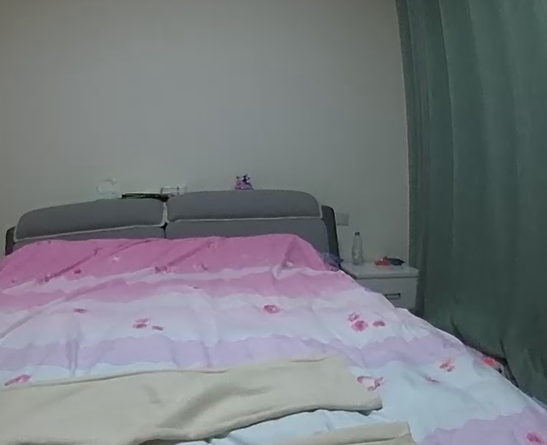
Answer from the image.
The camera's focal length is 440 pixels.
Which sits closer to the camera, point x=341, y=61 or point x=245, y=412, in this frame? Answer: point x=245, y=412
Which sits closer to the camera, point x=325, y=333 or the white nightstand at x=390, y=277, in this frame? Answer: point x=325, y=333
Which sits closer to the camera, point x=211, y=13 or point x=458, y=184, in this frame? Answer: point x=458, y=184
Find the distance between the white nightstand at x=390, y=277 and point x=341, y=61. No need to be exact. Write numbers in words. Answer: one hundred forty-two centimetres
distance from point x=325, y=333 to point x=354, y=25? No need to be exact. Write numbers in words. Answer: two hundred thirty-nine centimetres
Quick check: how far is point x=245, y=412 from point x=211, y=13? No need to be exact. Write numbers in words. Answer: two hundred sixty-three centimetres
